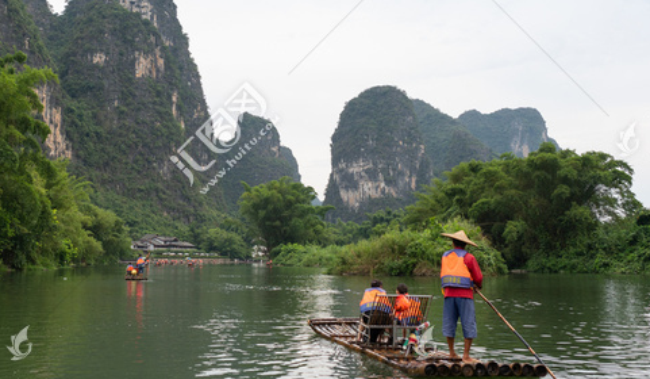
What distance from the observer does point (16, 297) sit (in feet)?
65.2

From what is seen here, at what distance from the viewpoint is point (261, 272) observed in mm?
52919

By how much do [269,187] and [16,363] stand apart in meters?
67.2

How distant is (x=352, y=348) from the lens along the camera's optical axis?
11862mm

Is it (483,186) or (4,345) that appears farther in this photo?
(483,186)

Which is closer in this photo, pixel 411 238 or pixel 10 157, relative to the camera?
pixel 10 157

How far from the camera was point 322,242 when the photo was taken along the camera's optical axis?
77.5m

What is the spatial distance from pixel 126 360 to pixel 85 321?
534cm

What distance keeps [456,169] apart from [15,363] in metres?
52.2

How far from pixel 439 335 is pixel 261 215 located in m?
62.3

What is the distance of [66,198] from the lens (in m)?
46.9

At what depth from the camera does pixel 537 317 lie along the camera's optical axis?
58.9 feet

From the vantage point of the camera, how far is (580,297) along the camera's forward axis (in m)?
25.4

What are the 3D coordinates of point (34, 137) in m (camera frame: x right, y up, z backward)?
(-15.29, 2.70, -34.63)

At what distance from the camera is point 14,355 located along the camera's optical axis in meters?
9.76

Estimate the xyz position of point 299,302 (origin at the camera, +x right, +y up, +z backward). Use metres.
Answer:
(-0.89, -3.60, -22.64)

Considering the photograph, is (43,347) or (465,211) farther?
(465,211)

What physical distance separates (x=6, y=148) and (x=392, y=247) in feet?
72.4

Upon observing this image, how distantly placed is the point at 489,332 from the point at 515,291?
1365 centimetres

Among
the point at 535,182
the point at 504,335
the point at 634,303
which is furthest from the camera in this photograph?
the point at 535,182

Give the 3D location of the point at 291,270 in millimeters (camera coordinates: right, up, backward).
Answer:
(-2947, -6613, -58148)

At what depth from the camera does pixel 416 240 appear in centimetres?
3925

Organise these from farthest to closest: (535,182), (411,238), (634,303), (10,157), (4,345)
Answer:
(535,182) > (411,238) > (10,157) > (634,303) > (4,345)
